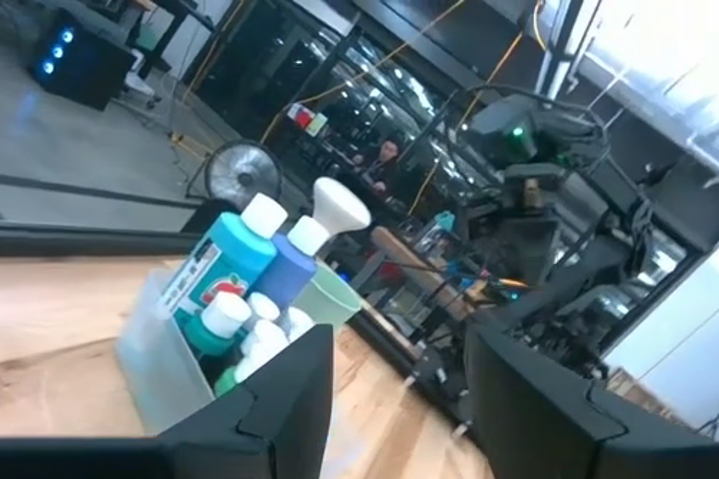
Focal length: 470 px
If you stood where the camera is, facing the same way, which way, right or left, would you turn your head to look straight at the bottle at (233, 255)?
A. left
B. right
A. left
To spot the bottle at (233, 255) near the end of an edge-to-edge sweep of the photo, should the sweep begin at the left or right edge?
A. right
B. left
A. right
